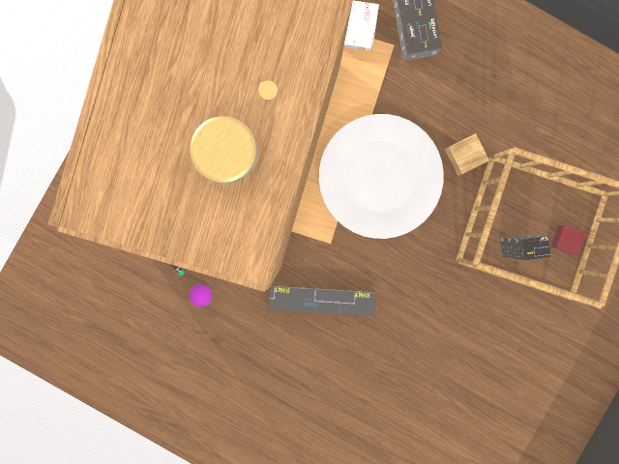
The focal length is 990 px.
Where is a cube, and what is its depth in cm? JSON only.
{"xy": [466, 155], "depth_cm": 180.4}
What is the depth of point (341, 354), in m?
1.862
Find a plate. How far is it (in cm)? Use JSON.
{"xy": [381, 176], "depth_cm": 185.3}
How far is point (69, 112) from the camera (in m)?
2.577
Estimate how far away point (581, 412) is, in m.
1.864
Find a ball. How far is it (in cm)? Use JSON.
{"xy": [200, 295], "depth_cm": 181.9}
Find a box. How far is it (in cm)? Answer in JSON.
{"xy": [525, 246], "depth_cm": 166.5}
